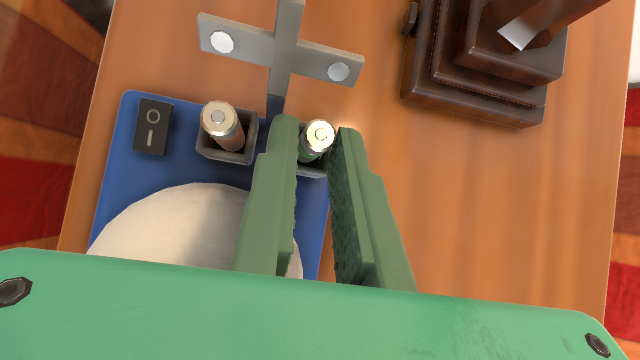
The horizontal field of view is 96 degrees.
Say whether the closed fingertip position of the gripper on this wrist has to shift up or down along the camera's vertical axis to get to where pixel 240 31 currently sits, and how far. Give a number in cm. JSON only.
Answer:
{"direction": "up", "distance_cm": 2.1}

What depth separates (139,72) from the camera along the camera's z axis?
0.563 ft

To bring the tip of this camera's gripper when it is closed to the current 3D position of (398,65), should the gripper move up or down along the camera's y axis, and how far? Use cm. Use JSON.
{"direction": "up", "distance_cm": 5.3}

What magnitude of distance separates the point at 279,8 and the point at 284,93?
0.104 ft

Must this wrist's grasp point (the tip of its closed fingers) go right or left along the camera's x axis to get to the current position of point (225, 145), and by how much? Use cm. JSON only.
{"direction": "left", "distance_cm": 4.2}

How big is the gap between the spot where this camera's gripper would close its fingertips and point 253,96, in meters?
0.061

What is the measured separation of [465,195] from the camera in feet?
0.684

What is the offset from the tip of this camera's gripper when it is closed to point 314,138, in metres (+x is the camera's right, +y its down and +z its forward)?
(0.001, 0.010, -0.025)

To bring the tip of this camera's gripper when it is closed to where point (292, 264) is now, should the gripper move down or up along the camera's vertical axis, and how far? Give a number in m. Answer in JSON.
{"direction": "down", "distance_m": 0.066}

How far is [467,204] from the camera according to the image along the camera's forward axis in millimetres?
209

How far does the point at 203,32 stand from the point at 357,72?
0.173 feet

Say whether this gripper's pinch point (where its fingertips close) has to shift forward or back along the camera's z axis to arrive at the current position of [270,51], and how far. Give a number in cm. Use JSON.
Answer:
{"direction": "back", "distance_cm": 4.5}

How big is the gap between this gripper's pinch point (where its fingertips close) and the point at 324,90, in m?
0.058

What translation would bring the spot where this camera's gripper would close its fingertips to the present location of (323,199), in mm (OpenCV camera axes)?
(5, 38, 29)

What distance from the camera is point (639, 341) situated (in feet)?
1.500

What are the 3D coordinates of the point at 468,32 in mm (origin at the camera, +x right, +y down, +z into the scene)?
(84, -83, 164)

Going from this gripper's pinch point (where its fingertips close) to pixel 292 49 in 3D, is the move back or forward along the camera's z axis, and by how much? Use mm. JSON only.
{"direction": "back", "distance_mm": 46}

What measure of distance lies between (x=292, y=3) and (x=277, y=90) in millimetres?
33

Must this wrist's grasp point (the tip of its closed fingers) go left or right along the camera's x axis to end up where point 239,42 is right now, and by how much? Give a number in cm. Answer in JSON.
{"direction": "left", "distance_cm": 2.3}

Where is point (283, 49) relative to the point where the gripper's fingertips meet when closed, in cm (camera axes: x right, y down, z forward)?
(-0.9, -1.7, -4.6)
